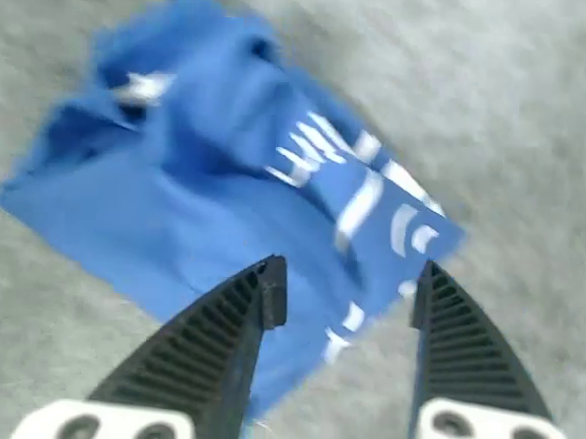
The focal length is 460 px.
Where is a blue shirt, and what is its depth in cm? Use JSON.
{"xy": [218, 187], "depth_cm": 19.0}
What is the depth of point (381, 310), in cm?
21.4
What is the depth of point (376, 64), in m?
0.190
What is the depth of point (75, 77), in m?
0.186
